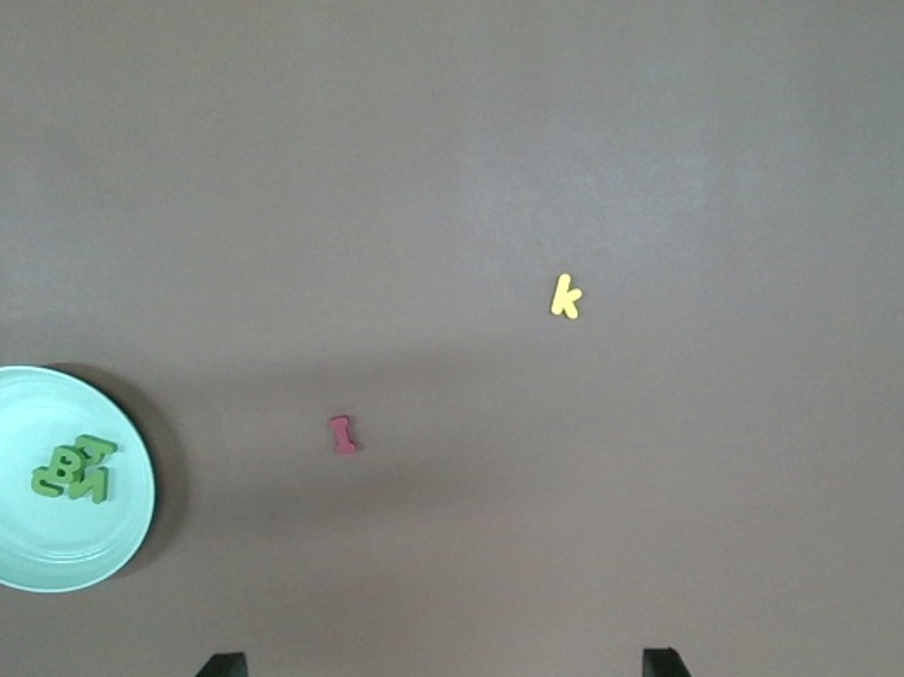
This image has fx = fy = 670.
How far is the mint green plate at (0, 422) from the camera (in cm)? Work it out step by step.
True size ≈ 19.6 cm
Opposite edges: (44, 368), (44, 591)
Size in pixels = 591 - 368 = 223 px
Depth = focal length × true size / size in pixels = 670 × 19.6 / 223 = 58.9 cm
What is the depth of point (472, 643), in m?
0.618
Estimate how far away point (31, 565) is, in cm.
58.2
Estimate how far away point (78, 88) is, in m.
0.520
